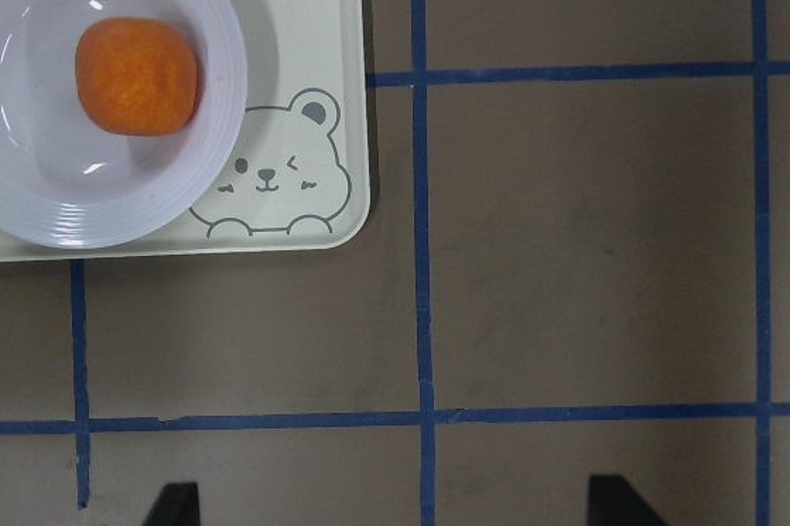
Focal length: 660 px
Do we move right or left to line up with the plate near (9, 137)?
It's left for the plate near (9, 137).
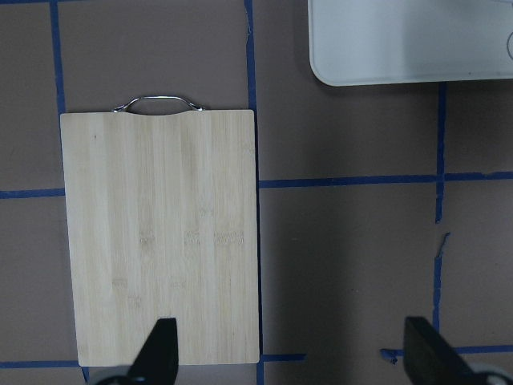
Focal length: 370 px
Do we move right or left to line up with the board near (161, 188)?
It's left for the board near (161, 188).
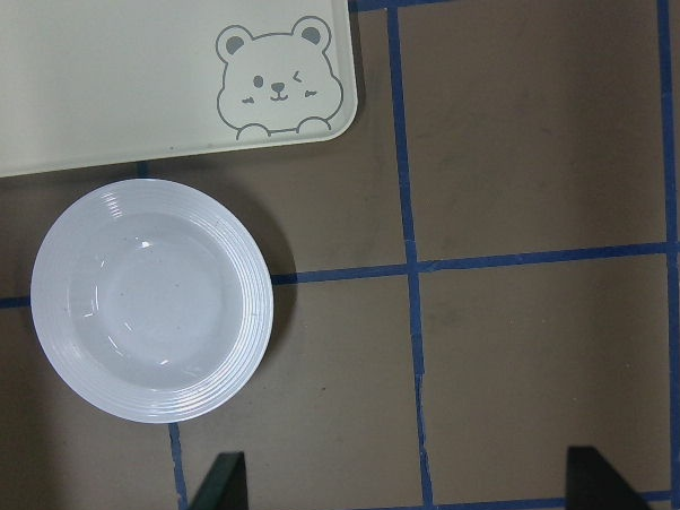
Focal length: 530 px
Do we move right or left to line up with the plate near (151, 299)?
It's left for the plate near (151, 299).
